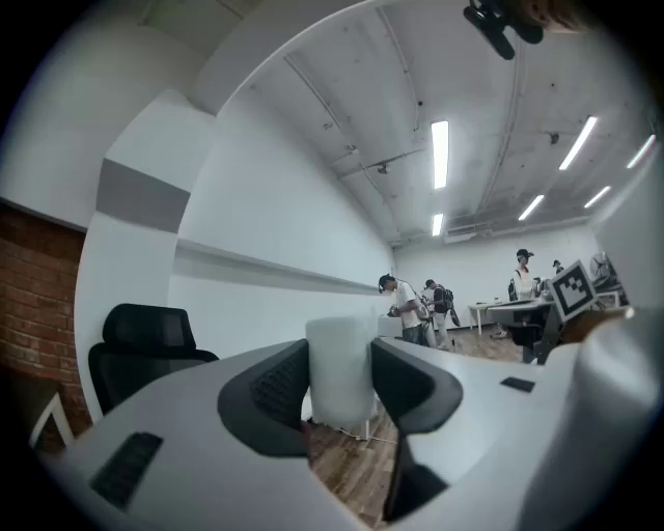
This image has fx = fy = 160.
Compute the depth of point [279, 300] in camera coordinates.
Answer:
119 centimetres
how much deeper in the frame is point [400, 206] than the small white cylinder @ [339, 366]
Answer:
319 centimetres
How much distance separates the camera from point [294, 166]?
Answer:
133 centimetres
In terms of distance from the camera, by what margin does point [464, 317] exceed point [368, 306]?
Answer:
103 centimetres
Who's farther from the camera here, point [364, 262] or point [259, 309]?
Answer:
point [364, 262]
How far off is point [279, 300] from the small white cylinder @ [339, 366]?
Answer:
121 centimetres
